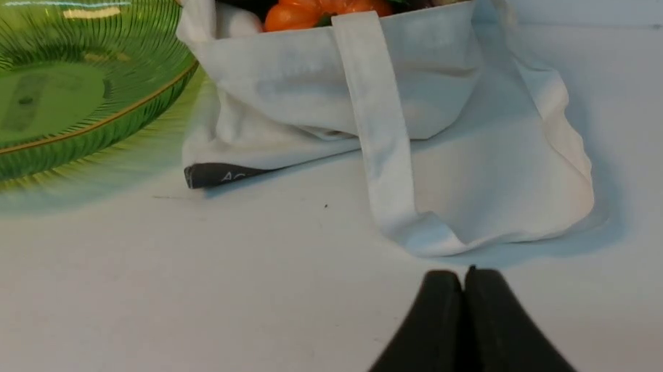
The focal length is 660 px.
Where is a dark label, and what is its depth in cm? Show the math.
Location: (217, 173)
Opposite edges: (185, 177), (272, 171)
Span in the image = sqrt((272 - 185)^2 + (177 - 171)^2) = 87 px
Actual span: about 4.8 cm
Distance from the camera = focal length * actual span / span in the image = 660 * 4.8 / 87 = 36.4 cm
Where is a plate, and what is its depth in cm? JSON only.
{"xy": [144, 107], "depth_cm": 38.2}
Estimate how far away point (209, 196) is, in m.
0.360
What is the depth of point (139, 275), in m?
0.312
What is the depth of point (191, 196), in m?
0.359
